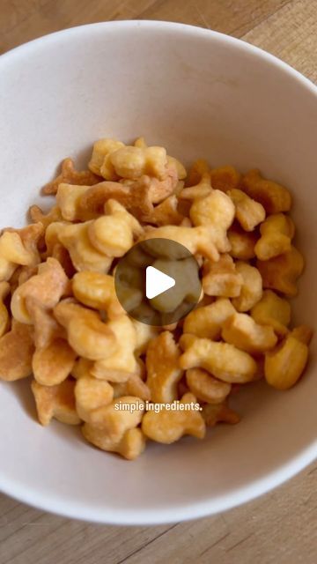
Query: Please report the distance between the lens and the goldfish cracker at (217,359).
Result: Roughly 33.0 centimetres.
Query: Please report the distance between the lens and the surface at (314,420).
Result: Roughly 31.5 centimetres.
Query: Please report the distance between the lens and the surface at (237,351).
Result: Roughly 33.3 centimetres.
